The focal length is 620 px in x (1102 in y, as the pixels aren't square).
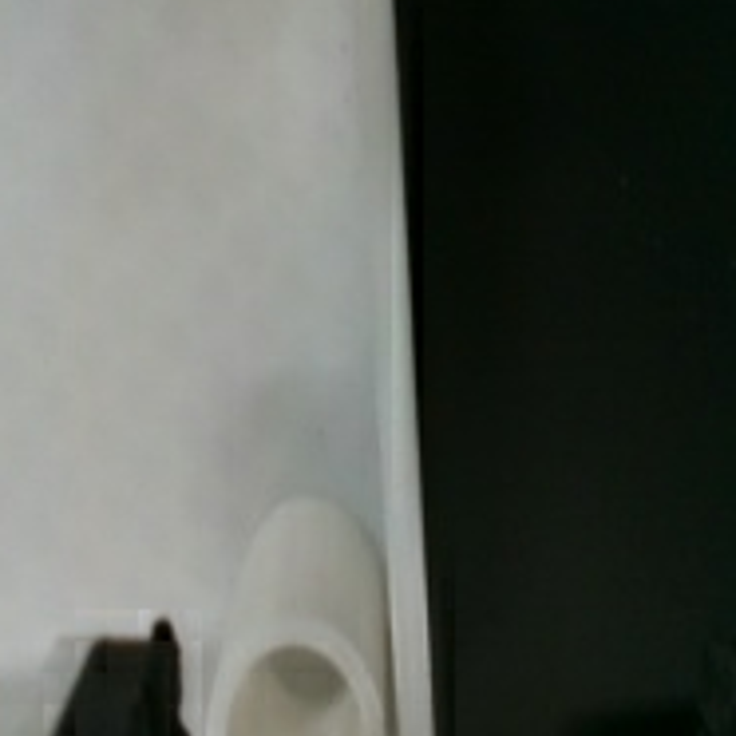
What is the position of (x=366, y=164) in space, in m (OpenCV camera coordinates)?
(0.000, -0.022, 0.121)

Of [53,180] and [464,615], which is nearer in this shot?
[53,180]

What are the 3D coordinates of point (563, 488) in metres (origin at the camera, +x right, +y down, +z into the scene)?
(0.044, 0.015, 0.137)

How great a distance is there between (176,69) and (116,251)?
24mm

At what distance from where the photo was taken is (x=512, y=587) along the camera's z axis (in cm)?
14.2

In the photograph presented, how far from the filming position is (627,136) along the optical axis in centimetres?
12.2

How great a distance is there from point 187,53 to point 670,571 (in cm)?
12.1

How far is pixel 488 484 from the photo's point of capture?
0.451 feet

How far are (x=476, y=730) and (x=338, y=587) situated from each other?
0.168ft

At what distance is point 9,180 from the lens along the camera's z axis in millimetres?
123

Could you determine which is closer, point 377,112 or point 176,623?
point 377,112

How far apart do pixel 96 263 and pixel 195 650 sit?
0.052 m

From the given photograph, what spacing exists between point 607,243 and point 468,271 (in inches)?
1.13

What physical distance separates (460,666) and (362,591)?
3.6cm

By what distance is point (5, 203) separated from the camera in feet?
0.405

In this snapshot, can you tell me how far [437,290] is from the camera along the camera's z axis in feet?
0.423

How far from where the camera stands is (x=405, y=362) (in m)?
0.126

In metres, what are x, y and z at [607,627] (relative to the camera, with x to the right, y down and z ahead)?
(0.056, 0.034, 0.144)

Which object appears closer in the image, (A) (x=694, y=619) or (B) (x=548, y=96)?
(B) (x=548, y=96)

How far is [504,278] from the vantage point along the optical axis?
0.128 meters

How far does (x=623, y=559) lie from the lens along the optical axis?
0.141 metres
